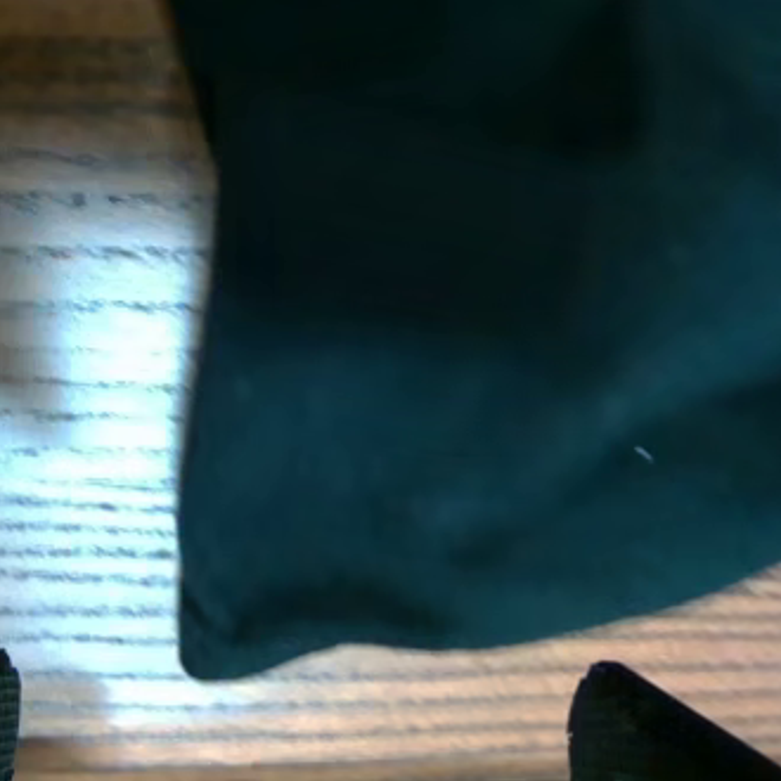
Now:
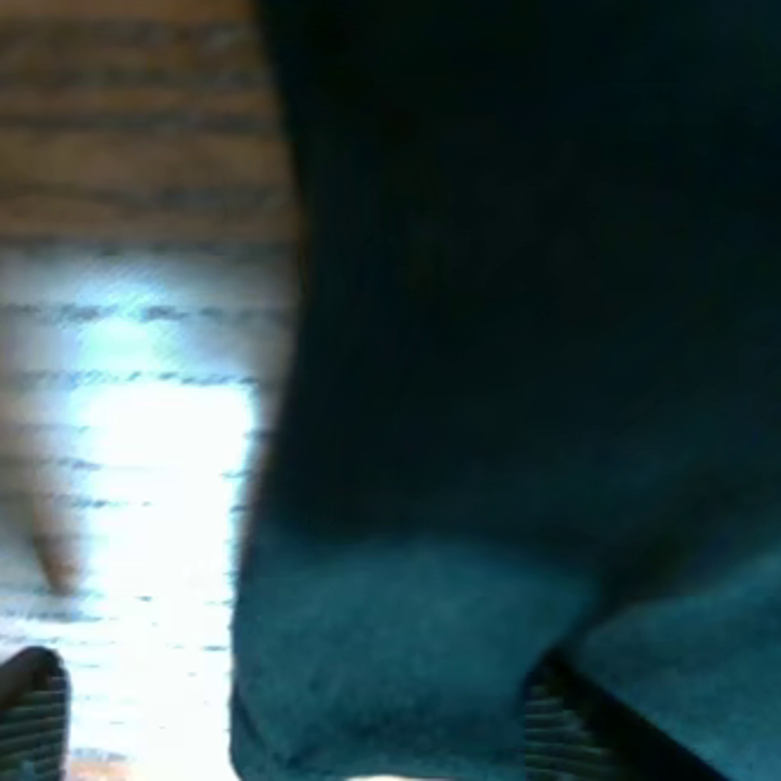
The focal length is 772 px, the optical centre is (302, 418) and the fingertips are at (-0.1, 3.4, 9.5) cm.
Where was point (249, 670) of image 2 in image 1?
[190, 556]
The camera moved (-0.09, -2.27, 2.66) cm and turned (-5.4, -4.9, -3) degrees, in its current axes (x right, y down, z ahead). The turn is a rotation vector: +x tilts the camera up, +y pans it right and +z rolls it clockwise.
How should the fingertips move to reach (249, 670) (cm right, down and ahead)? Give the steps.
Match in image 1: (190, 556)
Lens distortion: small
Without the rotation = (190, 556) rotated by (5.4, 4.9, 3) degrees = (253, 477)
Disparity in y = 477 − 670 = -193 px
Pixels from centre = 477 − 418 = 59 px
Depth = (focal length × move down − pixels from centre × move ahead) ÷ disparity = (772 × (-2.27) − 59 × 2.66) ÷ (-193) = (-1752.44 − 156.94) ÷ (-193) = -1909.38 ÷ (-193) = 9.9 cm
Right of the camera = (x − centre x) × depth ÷ focal length = (249 − 302) × 9.9 ÷ 772 = -0.7 cm
Down from the camera = (y − centre y) × depth ÷ focal length = (670 − 418) × 9.9 ÷ 772 = 3.2 cm
From the fingertips = (right, down, depth) − fingertips = (-0.7, 3.2, 9.9) − (-0.1, 3.4, 9.5) = (-0.6, -0.2, 0.4) cm
Between the fingers? yes
